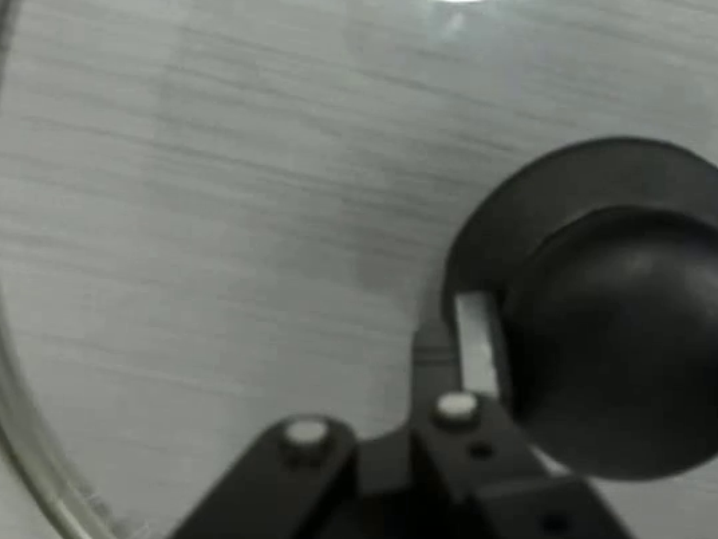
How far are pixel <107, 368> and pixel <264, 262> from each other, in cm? Measured point to point, pixel <107, 368> and pixel <264, 262> are 4.0 centimeters apart.
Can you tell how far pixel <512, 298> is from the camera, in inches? Looking through the camera, pixel <512, 298> is about 5.8 inches away.
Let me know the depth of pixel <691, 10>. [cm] The depth of pixel <691, 10> is 18.4 centimeters.
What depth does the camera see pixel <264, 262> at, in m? Pixel <264, 262> has a depth from the camera of 0.201 meters.
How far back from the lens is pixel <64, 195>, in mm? The estimated depth of pixel <64, 195> from the camera is 196 millimeters.
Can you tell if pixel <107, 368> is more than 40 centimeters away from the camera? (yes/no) No.
